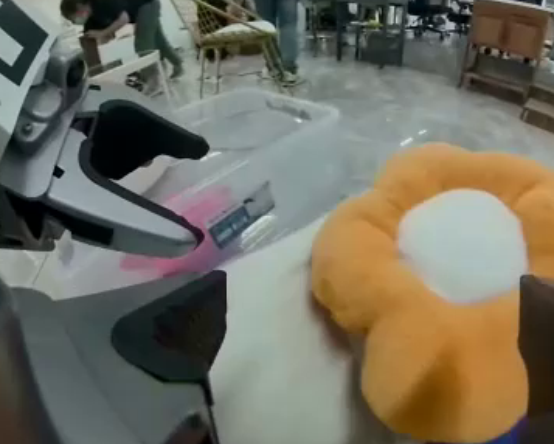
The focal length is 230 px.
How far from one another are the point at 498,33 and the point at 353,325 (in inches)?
78.71

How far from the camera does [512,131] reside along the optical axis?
2.533 feet

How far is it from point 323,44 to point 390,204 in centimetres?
321.4

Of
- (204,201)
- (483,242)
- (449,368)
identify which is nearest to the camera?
(449,368)

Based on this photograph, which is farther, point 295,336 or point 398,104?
point 398,104

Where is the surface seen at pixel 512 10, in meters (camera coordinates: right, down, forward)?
(1.418, -1.346, 0.581)

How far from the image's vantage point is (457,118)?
95.3 centimetres

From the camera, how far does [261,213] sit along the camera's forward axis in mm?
507

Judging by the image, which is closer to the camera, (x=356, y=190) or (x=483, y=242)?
(x=483, y=242)

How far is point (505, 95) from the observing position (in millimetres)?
1057

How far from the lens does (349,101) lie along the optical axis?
50.94 inches

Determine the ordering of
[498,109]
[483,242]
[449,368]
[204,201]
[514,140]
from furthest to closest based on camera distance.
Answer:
1. [498,109]
2. [514,140]
3. [204,201]
4. [483,242]
5. [449,368]

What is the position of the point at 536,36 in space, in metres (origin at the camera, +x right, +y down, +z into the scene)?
(1.558, -1.135, 0.557)

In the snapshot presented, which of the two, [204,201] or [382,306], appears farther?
[204,201]

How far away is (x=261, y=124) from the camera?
0.743m

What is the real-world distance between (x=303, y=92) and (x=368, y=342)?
5.556 ft

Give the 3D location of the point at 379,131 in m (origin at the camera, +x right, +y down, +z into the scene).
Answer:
(0.469, -0.425, 0.982)

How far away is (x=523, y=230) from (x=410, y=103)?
142.3 centimetres

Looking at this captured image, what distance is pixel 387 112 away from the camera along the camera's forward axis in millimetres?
1117

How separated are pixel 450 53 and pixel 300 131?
224.5 centimetres

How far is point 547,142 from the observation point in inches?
25.36

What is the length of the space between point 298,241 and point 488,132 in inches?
48.28

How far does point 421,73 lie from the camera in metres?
1.647
